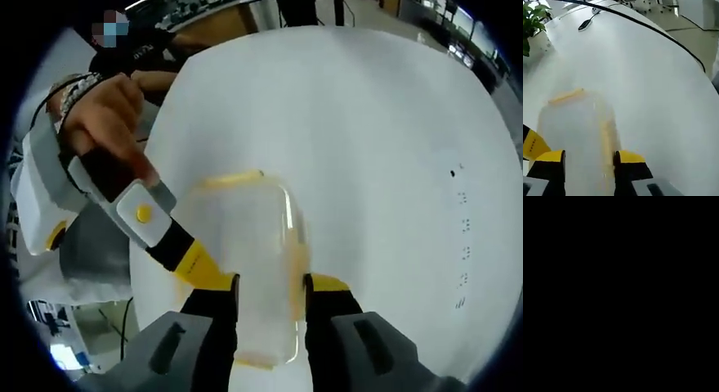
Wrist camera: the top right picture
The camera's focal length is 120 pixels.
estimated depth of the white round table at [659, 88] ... 8.9 inches
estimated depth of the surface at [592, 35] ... 16.6 inches
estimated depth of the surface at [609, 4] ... 28.3 inches
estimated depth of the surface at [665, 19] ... 78.0 inches
